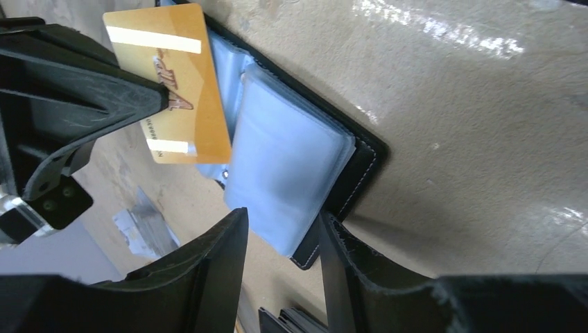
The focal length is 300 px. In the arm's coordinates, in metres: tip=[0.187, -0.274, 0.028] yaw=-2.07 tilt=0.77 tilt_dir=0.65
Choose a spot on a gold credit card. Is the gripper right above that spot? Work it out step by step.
Gold credit card: at (158, 35)
Spot straight below the gripper: (292, 211)
Error right in the image ≈ -0.080 m
Error up in the image ≈ 0.077 m
Image right, in the arm's axes = (cos(yaw), sin(yaw)) = (cos(-2.07), sin(-2.07)) = (-0.479, -0.878)
Image up, in the arm's axes = (-sin(yaw), cos(yaw)) = (0.878, -0.479)
Move = error right * image right + error up * image up = -0.080 * (-0.479, -0.878) + 0.077 * (0.878, -0.479) = (0.106, 0.033) m
Target = tip + move = (0.187, -0.274) + (0.106, 0.033) = (0.293, -0.241) m
Distance to move = sqrt(0.106^2 + 0.033^2) = 0.111 m
Lined up (within 0.02 m)? 0.111 >= 0.02, so no
